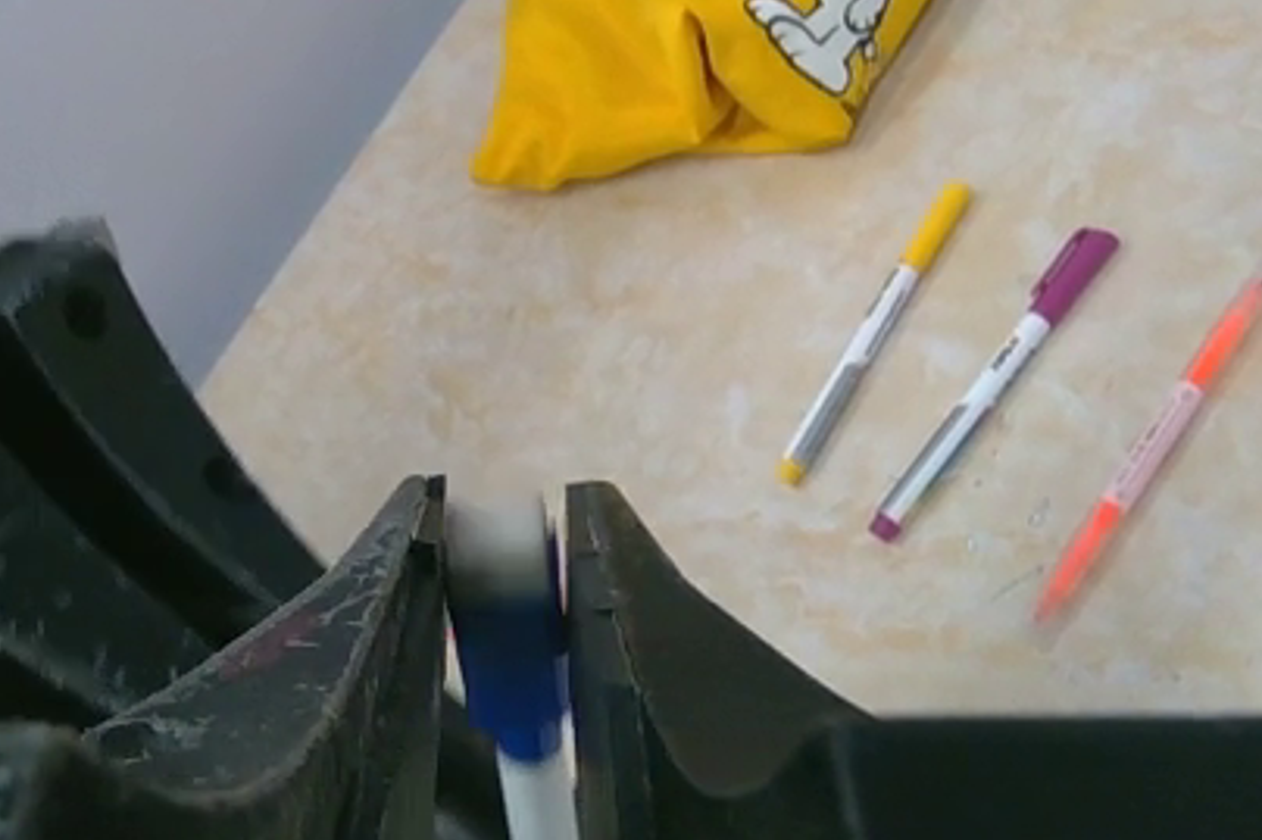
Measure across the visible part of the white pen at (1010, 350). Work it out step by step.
Real size ≈ 13.9 cm
Edge pixels: (872, 533), (1101, 232)
Size in pixels = sqrt((1101 - 872)^2 + (533 - 232)^2) = 378 px
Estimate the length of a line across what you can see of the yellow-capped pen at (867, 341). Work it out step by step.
Real size ≈ 14.0 cm
Edge pixels: (784, 481), (960, 186)
Size in pixels = sqrt((960 - 784)^2 + (481 - 186)^2) = 344 px
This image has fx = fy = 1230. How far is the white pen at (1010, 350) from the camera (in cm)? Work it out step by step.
Depth = focal length * real size / size in pixels = 1230 * 13.9 / 378 = 45.2 cm
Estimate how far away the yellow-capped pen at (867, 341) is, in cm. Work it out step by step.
Depth = focal length * real size / size in pixels = 1230 * 14.0 / 344 = 50.1 cm
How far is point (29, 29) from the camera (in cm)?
69.9
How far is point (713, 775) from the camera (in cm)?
6.4
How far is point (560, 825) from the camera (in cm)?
16.4
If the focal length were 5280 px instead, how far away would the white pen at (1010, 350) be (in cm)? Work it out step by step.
Depth = focal length * real size / size in pixels = 5280 * 13.9 / 378 = 194.2 cm
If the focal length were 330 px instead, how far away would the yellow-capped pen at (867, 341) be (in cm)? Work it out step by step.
Depth = focal length * real size / size in pixels = 330 * 14.0 / 344 = 13.4 cm
